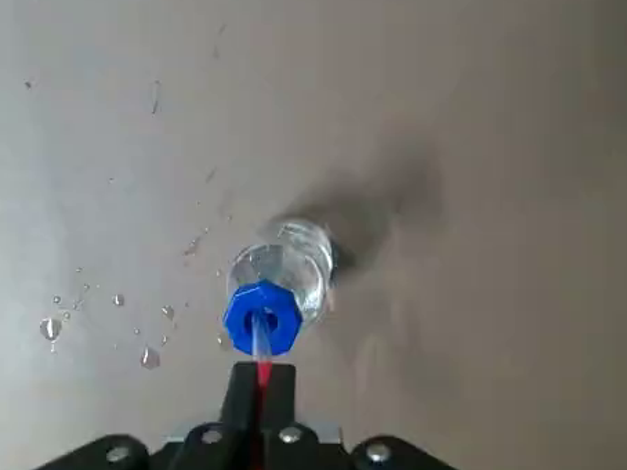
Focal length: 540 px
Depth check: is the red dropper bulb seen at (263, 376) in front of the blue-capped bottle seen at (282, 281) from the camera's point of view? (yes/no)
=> Yes
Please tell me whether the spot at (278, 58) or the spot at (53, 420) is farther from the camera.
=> The spot at (53, 420)
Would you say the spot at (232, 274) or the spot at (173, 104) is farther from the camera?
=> The spot at (173, 104)
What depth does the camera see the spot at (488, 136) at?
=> 13 inches
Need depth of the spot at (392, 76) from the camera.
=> 13 inches
